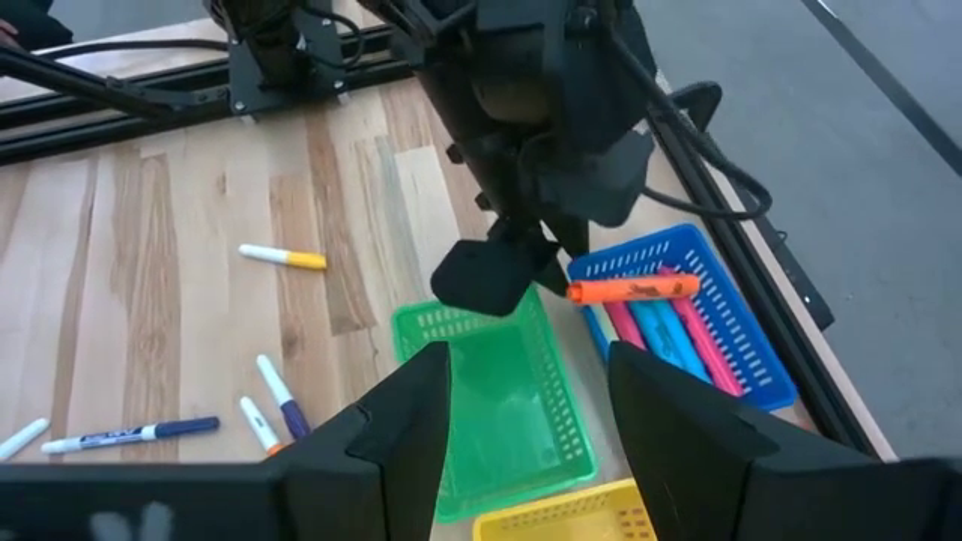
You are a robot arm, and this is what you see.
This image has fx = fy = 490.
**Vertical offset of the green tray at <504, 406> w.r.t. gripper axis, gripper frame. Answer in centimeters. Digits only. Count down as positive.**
18.3

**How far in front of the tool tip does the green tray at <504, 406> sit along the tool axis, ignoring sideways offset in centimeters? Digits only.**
23.3

